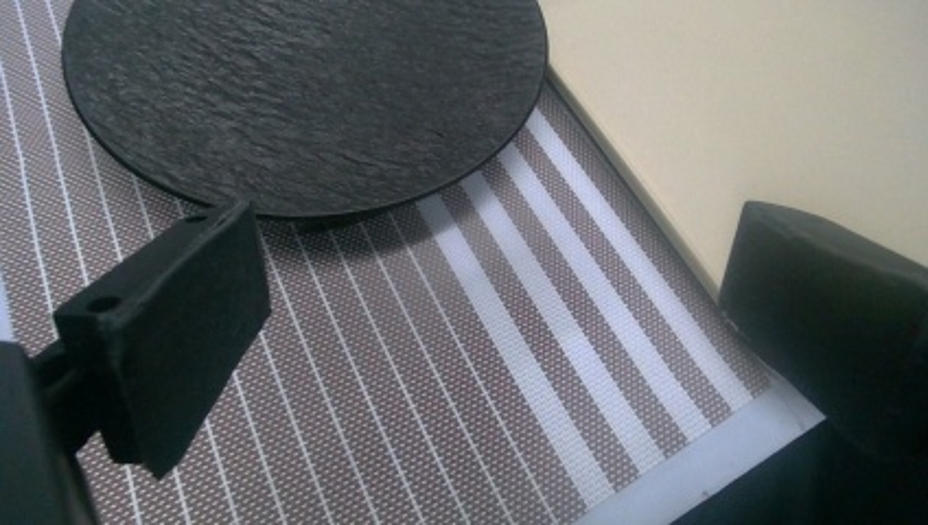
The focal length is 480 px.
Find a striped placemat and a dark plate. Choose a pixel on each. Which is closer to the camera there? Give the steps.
Striped placemat: at (493, 357), depth ≈ 18.0 cm
Dark plate: at (318, 108), depth ≈ 21.1 cm
Comparison: 18.0 < 21.1
Closer to the camera: striped placemat
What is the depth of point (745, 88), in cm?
25.0
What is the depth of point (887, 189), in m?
0.232
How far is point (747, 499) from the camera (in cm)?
16.7
